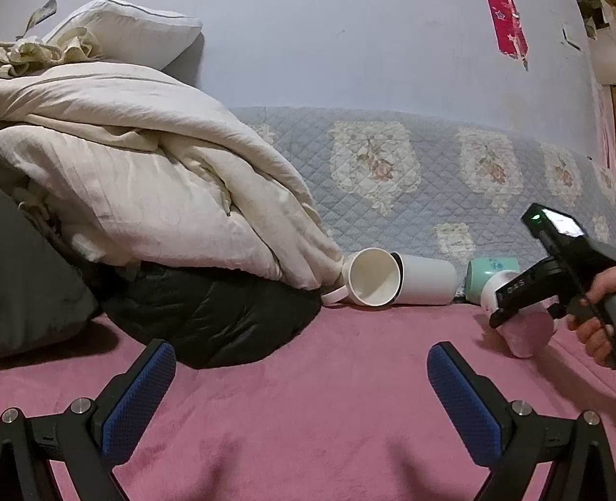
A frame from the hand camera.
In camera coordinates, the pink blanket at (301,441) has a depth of 17.5 cm.
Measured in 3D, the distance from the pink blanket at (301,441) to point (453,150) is 62.6 cm.
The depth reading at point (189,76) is 61.1 cm.
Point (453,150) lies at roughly 57.9 cm from the camera.
